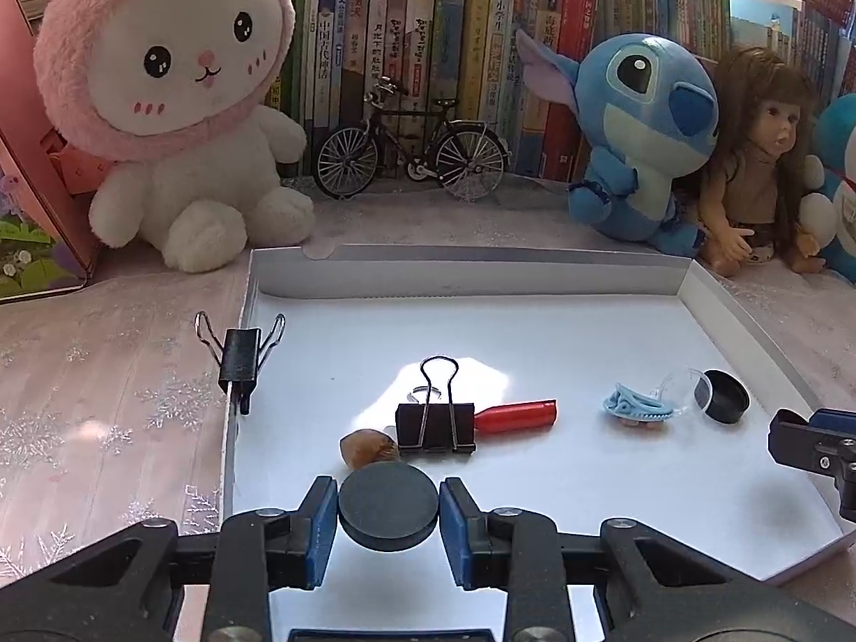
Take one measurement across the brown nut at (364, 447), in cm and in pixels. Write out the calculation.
Physical size ≈ 2.1 cm
Edges: (341, 453), (394, 440)
Apparent size = sqrt((394 - 341)^2 + (453 - 440)^2) = 55 px
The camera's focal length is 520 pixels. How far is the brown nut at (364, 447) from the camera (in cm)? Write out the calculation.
Distance from the camera = focal length * physical size / apparent size = 520 * 2.1 / 55 = 19.9 cm
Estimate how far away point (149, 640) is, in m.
0.055
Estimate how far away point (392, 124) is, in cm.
43.7
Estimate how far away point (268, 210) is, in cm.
34.6
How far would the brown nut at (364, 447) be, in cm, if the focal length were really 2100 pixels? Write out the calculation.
Distance from the camera = focal length * physical size / apparent size = 2100 * 2.1 / 55 = 80.2 cm
